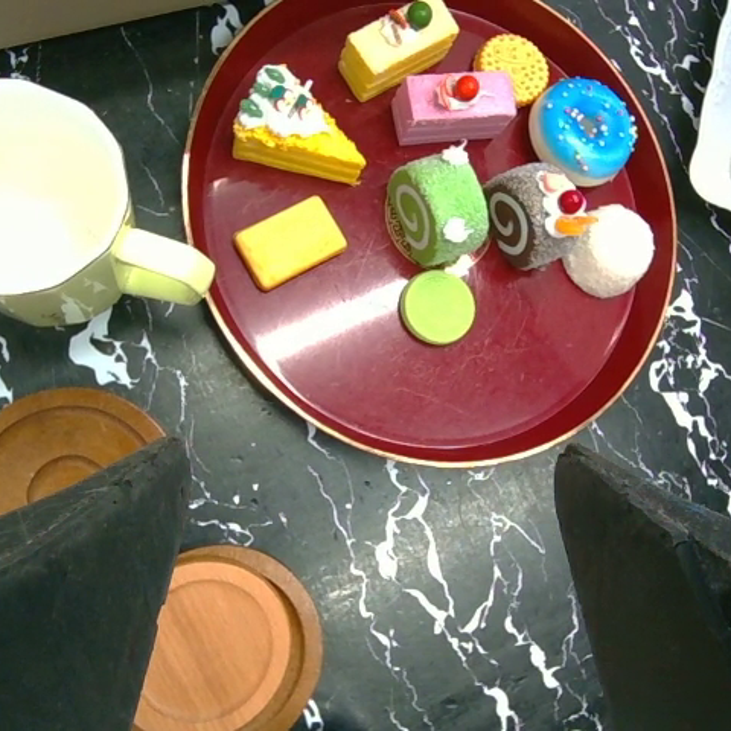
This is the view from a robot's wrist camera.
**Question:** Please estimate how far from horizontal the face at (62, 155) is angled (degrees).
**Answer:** 1

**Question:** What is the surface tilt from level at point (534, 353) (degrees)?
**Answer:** 0

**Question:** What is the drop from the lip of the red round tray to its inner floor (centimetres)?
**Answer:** 2.1

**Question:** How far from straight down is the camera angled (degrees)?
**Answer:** 15

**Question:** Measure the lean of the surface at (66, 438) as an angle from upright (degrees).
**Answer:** 86

